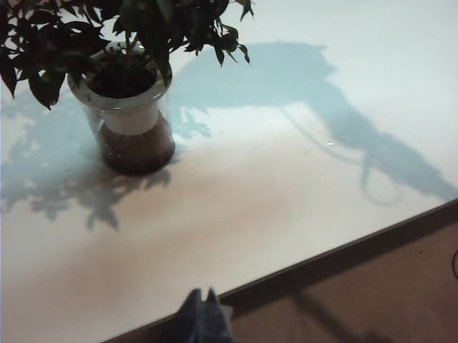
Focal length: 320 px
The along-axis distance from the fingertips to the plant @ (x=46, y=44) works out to 18.5 centimeters.
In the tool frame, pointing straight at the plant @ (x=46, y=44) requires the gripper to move up.
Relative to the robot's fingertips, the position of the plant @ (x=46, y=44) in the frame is higher.
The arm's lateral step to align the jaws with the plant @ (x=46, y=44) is 12.8 centimeters left.
